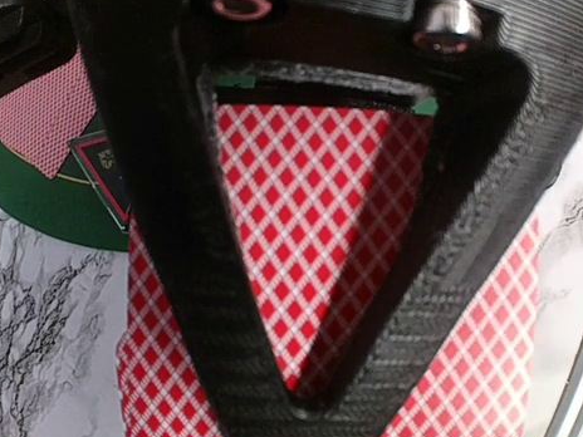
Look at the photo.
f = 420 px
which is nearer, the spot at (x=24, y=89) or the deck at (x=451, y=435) the deck at (x=451, y=435)
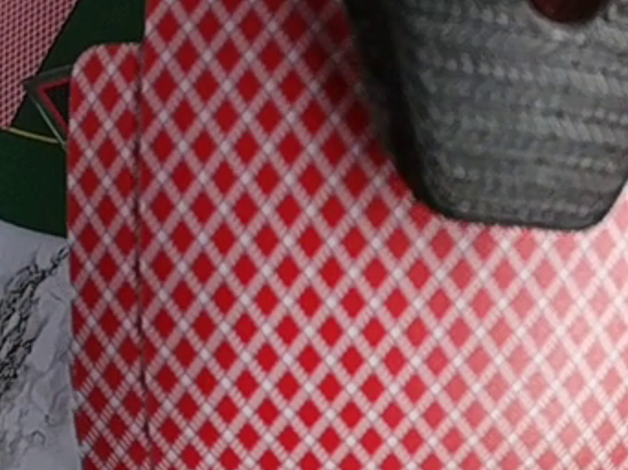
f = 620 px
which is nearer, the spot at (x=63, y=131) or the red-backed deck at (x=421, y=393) the red-backed deck at (x=421, y=393)
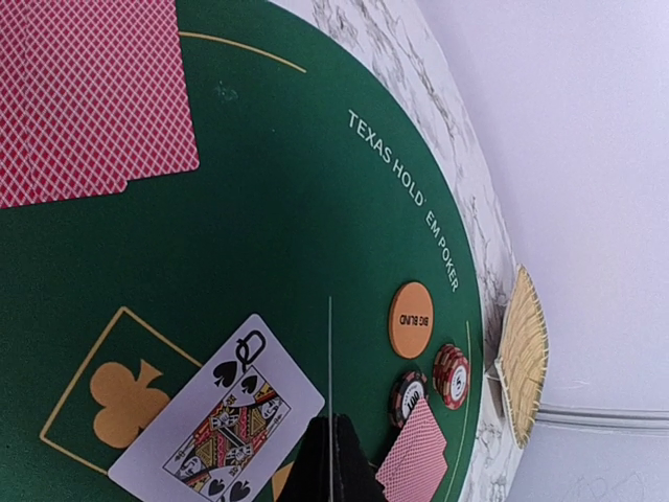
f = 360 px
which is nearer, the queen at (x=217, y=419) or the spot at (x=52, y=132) the spot at (x=52, y=132)
